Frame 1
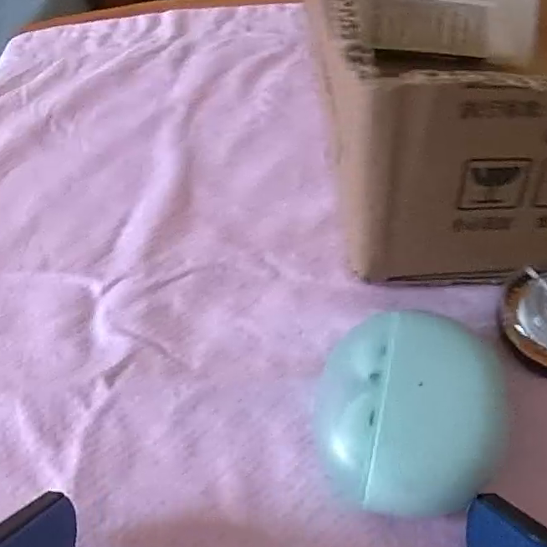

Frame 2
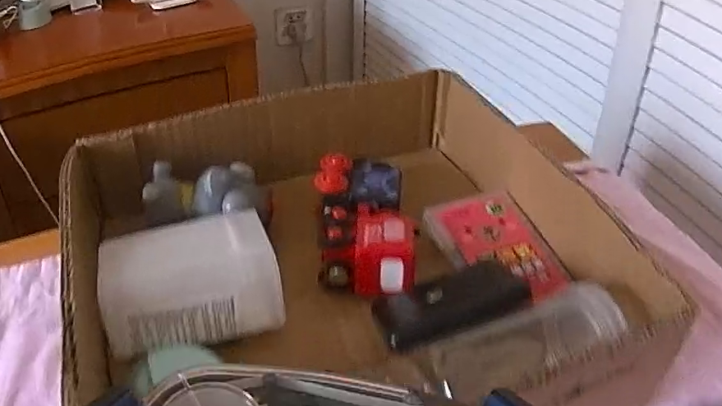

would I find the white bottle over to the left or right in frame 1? right
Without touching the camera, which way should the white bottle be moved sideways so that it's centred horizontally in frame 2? right
